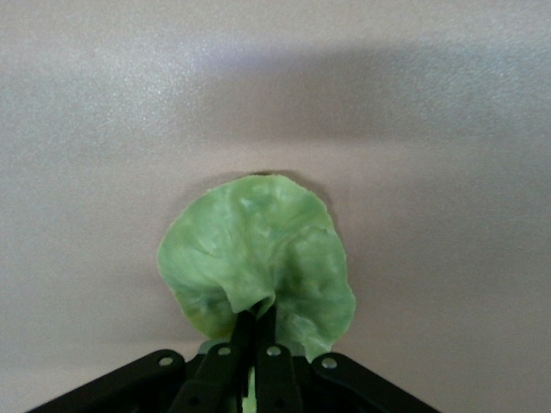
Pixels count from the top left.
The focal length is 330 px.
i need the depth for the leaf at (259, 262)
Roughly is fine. About 13 cm
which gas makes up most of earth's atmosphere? nitrogen
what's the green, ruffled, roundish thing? it looks like a lettuce leaf.
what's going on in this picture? a black gripper is pinching a green lettuce leaf over a plain, light-coloured surface.
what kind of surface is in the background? a plain, slightly shiny beige-grey surface
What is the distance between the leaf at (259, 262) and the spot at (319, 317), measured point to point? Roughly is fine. About 3 cm
